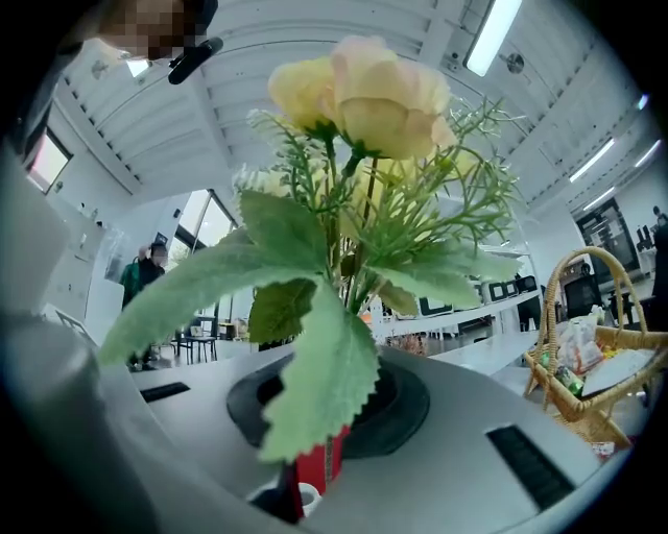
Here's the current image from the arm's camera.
> What distance separates the spot at 216,176 from the camera?
A. 0.48 m
B. 1.56 m
C. 0.86 m
D. 0.26 m
B
> depth from camera for the spot at 199,325
A. 2.10 m
B. 1.29 m
A
> From this vantage point, how far off is the spot at 198,319?
A. 2.14 m
B. 4.34 m
A
> Pick the farther one: the spot at 422,306 or the spot at 236,169.
A. the spot at 236,169
B. the spot at 422,306
A
> The spot at 204,215 and the spot at 227,328: which of them is farther from the lens?
A. the spot at 227,328
B. the spot at 204,215
A
> I want to know how far the spot at 216,176 is from the spot at 236,169.
A. 0.54 m
B. 0.28 m
B
